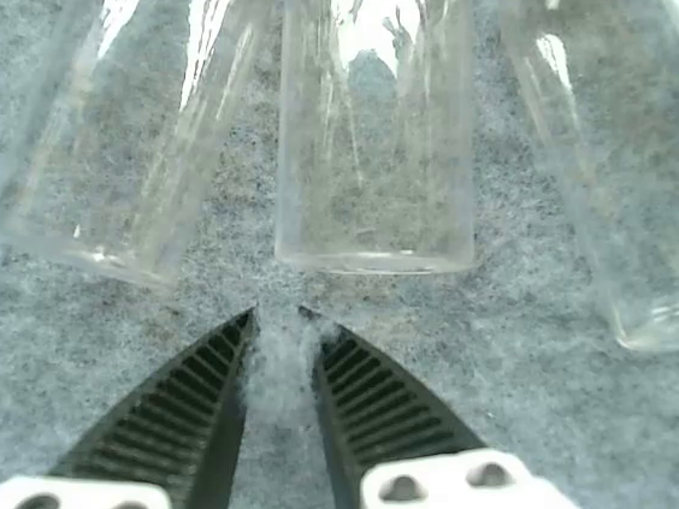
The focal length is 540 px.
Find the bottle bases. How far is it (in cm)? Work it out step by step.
Position in the image: (371, 244)
Edges: (281, 114), (471, 114)
Apparent size = 471 - 281 = 190 px
Real size: about 4.8 cm
Depth = focal length * real size / apparent size = 540 * 4.8 / 190 = 13.6 cm
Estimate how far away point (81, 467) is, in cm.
8.1
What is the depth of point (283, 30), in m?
0.140
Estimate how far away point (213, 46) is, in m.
0.140
